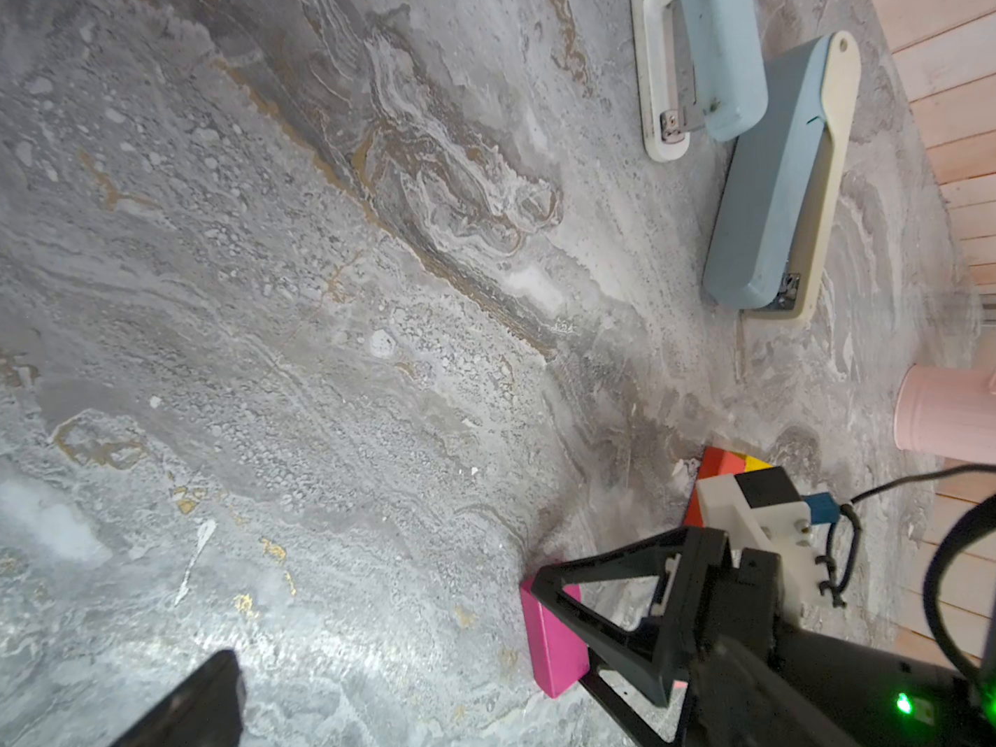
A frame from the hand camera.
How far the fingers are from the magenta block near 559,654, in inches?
6.4 in
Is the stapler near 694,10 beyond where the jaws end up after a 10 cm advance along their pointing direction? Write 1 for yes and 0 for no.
1
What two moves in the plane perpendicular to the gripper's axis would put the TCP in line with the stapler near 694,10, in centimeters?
Right by 9.5 cm, up by 13.6 cm
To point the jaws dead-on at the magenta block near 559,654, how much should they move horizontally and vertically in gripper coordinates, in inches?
Right by 1.7 in, down by 5.0 in
